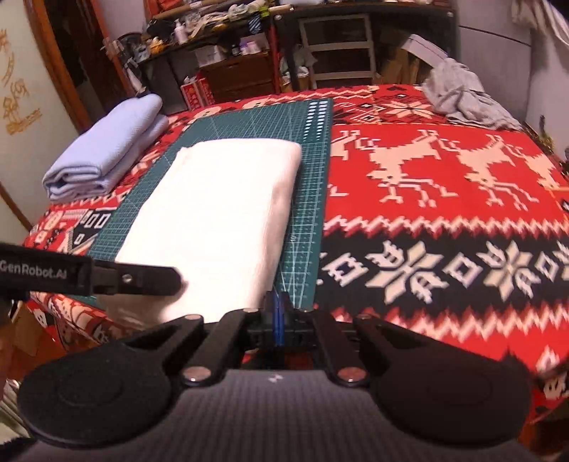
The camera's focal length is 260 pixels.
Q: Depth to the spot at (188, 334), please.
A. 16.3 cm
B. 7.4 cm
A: B
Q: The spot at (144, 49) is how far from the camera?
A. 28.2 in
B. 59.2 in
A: B
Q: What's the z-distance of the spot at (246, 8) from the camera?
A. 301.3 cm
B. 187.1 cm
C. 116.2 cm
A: C
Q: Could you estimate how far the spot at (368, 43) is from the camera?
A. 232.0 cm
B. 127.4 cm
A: B
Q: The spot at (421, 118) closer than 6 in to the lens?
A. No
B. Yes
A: A
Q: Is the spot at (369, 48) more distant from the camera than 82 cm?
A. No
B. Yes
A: B
